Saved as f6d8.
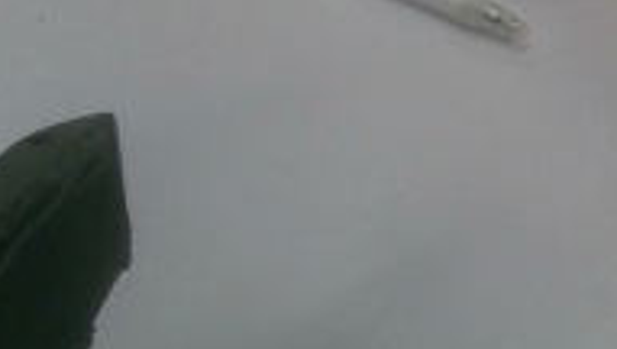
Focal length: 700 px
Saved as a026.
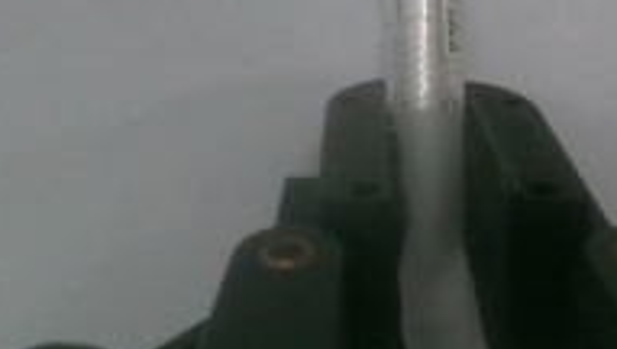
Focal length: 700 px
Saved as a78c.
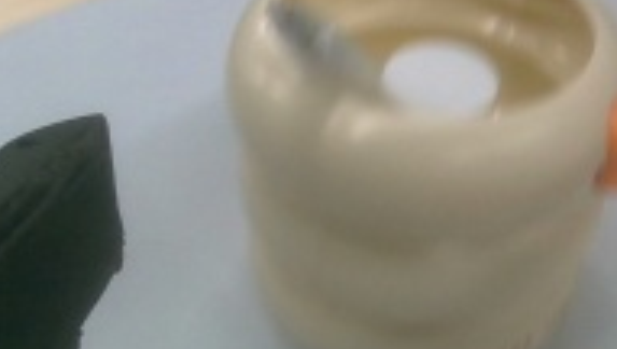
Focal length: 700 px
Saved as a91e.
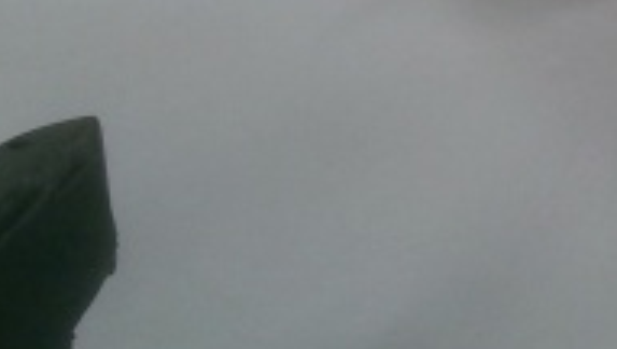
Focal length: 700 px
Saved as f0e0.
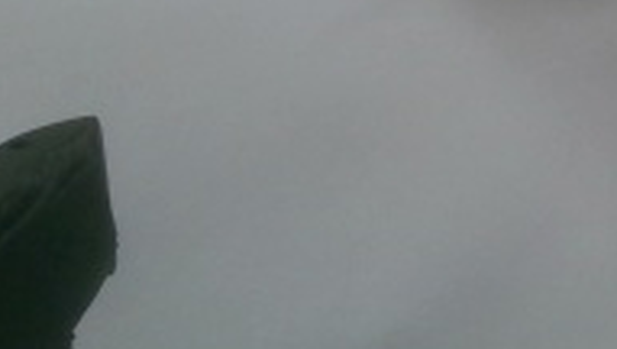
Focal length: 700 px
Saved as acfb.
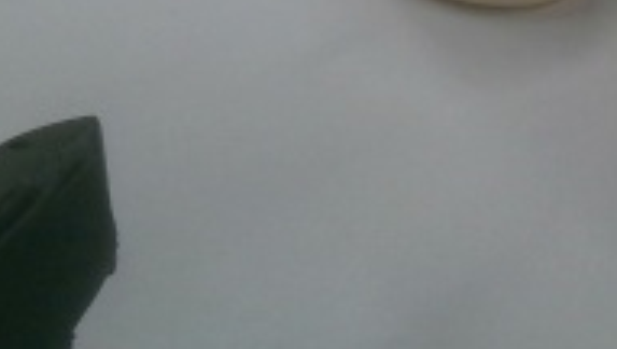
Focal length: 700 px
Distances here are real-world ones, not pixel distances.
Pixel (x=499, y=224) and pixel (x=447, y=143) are 3 cm apart.
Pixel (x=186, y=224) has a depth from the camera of 20 cm.
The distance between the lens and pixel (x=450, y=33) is 26 cm.
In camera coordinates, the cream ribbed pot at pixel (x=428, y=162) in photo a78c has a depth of 14 cm.
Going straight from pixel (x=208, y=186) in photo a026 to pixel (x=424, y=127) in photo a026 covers 4 cm.
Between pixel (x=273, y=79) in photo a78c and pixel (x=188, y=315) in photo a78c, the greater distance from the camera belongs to pixel (x=188, y=315) in photo a78c.
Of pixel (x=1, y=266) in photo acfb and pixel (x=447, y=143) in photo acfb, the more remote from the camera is pixel (x=447, y=143) in photo acfb.
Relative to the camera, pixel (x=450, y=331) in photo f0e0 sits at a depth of 16 cm.
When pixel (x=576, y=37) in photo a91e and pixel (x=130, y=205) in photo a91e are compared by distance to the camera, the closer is pixel (x=130, y=205) in photo a91e.
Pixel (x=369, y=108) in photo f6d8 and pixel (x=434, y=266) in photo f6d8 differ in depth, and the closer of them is pixel (x=434, y=266) in photo f6d8.
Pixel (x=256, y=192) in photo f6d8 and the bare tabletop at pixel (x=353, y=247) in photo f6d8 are 3 cm apart.
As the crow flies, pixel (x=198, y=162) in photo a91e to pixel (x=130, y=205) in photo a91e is 2 cm.
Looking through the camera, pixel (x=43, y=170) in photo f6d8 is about 8 cm away.
